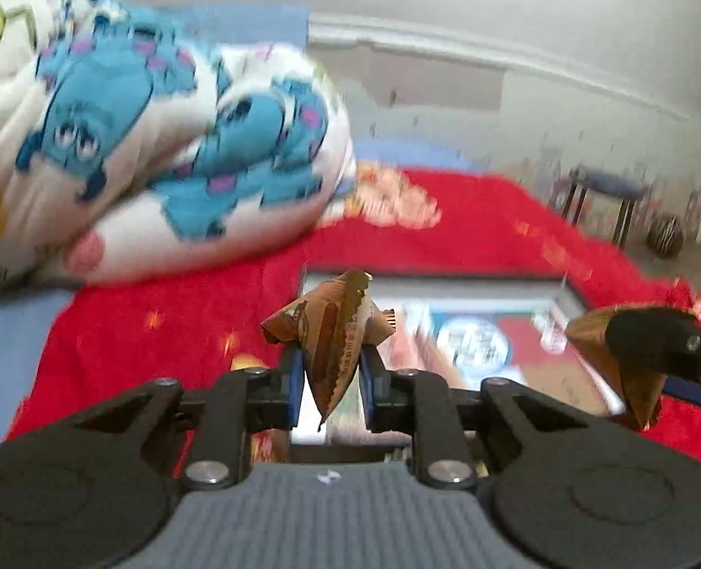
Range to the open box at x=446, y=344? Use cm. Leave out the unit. 39.7
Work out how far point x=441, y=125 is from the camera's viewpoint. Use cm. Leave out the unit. 133.4
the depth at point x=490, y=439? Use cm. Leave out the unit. 8.3
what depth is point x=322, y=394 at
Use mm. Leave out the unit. 135
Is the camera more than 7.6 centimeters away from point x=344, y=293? yep
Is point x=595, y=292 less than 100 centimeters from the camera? yep
